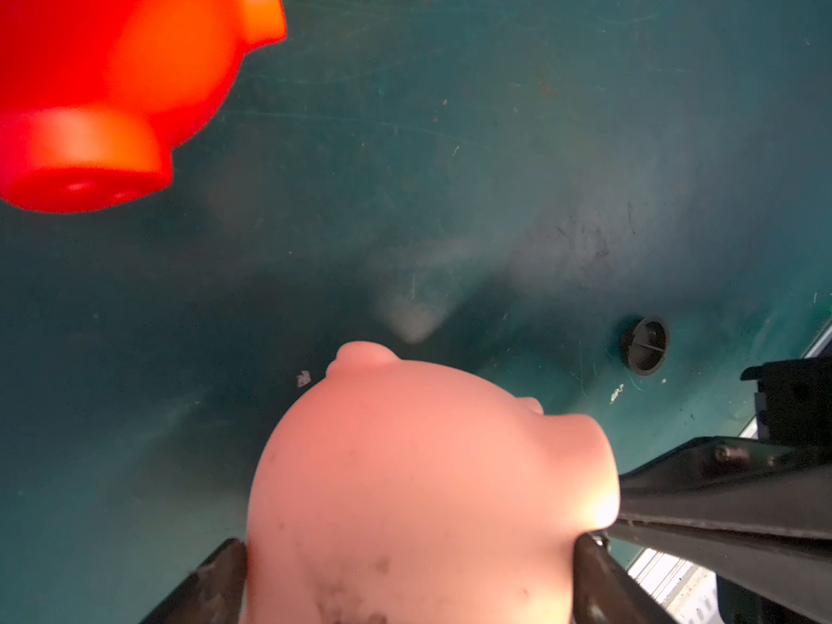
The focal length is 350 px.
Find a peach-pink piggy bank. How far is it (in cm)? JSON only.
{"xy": [426, 500], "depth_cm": 8.3}
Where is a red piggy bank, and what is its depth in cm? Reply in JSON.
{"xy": [57, 93], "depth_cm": 5.6}
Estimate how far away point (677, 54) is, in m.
0.18
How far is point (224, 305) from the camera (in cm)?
13.2
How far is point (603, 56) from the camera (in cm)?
16.9
